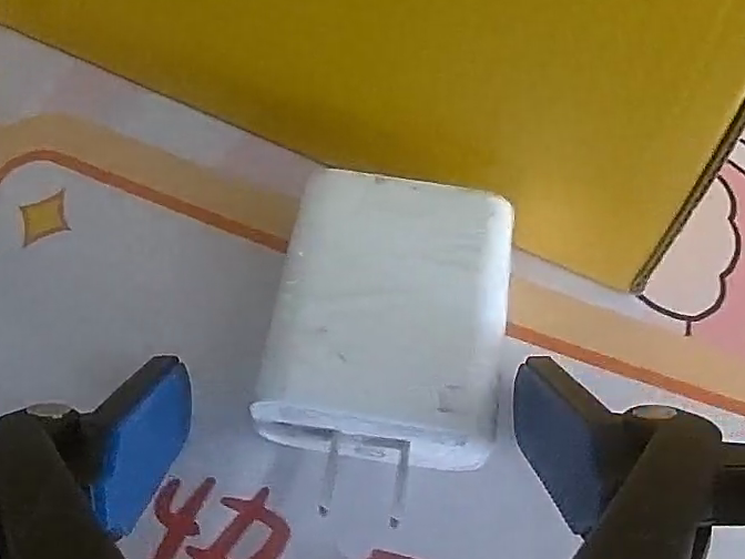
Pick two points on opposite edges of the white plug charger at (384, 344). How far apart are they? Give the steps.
Real size ≈ 4.2 cm
Opposite edges: (270, 318), (501, 372)
Apparent size = √((501 - 270)² + (372 - 318)²) = 237 px
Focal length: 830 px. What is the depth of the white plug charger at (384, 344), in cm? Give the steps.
Depth = focal length × real size / apparent size = 830 × 4.2 / 237 = 14.7 cm
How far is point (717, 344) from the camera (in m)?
0.170
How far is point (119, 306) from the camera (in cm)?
17.4
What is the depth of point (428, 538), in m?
0.147
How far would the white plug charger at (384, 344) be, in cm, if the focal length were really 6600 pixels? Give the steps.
Depth = focal length × real size / apparent size = 6600 × 4.2 / 237 = 117.0 cm
